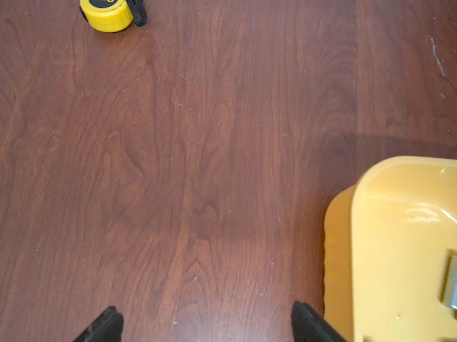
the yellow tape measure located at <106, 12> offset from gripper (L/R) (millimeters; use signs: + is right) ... -120
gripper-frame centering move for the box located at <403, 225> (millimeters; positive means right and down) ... 199, 44
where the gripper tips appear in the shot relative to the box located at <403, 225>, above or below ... below
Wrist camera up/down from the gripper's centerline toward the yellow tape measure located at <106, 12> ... up
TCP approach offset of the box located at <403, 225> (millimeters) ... 117
